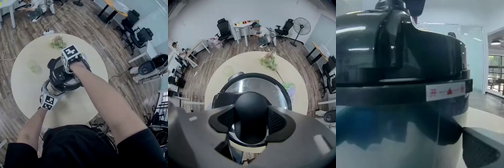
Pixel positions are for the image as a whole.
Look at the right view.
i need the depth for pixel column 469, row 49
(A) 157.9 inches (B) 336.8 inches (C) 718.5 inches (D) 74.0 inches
(A) 157.9 inches
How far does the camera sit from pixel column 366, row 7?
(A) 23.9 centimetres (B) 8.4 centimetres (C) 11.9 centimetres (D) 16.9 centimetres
(C) 11.9 centimetres
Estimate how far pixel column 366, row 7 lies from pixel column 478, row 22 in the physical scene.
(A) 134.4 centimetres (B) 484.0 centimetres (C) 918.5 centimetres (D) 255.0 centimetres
(B) 484.0 centimetres
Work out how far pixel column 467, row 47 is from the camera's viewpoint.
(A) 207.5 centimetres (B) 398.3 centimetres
(B) 398.3 centimetres
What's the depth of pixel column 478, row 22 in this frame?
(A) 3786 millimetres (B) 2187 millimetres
(A) 3786 millimetres
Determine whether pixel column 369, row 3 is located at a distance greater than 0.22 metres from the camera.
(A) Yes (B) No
(B) No
